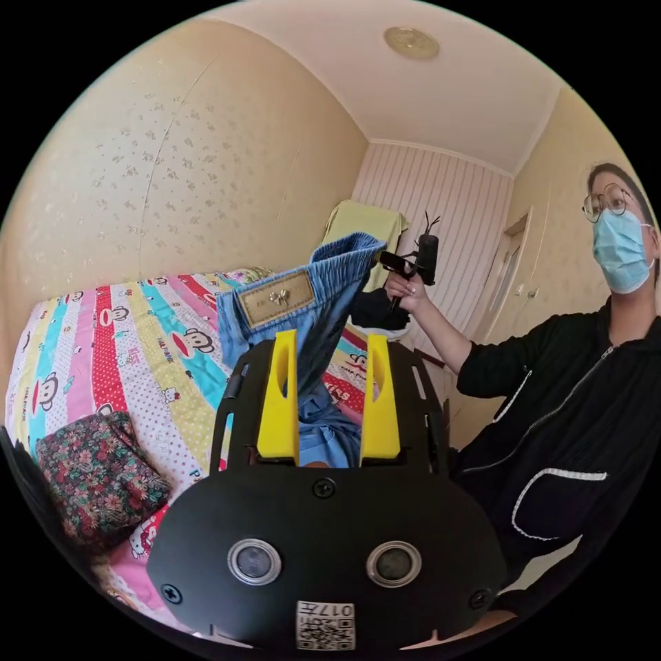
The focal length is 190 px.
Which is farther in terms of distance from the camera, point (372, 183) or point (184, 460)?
point (372, 183)

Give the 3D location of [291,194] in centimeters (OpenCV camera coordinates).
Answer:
(-43.3, -148.8, 167.2)

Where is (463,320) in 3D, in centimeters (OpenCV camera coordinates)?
(184.2, -24.5, 238.8)

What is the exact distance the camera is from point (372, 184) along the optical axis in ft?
7.54

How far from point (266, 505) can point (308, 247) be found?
2.58m

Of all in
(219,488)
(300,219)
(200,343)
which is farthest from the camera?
(300,219)

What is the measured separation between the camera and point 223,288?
48.83 inches

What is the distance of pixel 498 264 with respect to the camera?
6.365 ft

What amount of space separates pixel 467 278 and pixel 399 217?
1241 millimetres

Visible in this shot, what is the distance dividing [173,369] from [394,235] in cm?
241.2

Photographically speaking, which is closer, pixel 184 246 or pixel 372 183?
pixel 184 246

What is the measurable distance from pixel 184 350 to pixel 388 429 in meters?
0.77

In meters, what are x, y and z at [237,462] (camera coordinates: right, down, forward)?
(-0.034, 0.044, 0.055)

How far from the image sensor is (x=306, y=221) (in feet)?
6.75

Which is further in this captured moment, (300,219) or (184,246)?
(300,219)

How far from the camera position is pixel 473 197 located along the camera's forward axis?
71.24 inches

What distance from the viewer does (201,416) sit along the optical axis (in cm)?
40.2

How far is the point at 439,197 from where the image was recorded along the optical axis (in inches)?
78.88

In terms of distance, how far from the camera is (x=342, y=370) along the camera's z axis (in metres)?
0.81

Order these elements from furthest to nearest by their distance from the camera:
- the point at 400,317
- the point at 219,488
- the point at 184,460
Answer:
1. the point at 400,317
2. the point at 184,460
3. the point at 219,488

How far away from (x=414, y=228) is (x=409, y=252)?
0.35 meters

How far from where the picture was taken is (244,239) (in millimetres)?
1532

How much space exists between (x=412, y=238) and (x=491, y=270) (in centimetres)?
122.4
